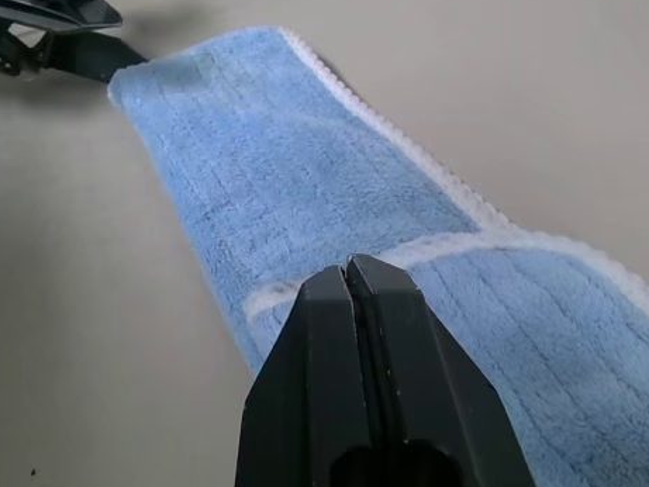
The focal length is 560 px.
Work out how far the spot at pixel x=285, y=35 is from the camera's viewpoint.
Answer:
0.350 m
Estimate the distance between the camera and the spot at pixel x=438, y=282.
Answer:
0.216 m
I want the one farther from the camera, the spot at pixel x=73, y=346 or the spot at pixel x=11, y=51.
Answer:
The spot at pixel x=11, y=51
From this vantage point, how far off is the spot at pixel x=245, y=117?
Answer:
0.304 m
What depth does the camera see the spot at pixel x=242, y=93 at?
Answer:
0.319 m
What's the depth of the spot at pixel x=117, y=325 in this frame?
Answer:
0.229 m
